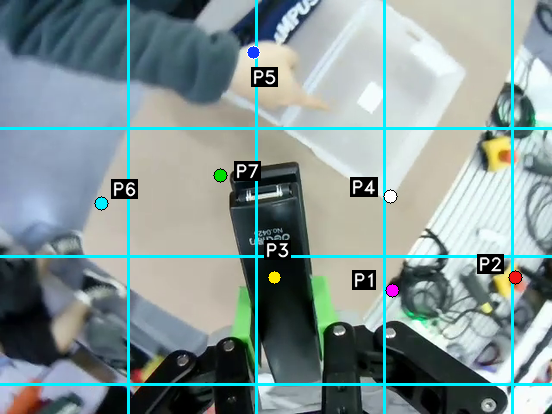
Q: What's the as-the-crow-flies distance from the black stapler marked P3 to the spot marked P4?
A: 16 in
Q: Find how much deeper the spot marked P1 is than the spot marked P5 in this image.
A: 16 in
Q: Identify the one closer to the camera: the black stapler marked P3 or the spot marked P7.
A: The black stapler marked P3
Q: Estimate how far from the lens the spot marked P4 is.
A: 19 in
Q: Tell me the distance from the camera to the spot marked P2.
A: 27 in
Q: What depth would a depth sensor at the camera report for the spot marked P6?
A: 22 in
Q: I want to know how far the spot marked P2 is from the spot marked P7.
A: 32 in
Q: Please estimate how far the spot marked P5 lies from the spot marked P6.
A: 17 in
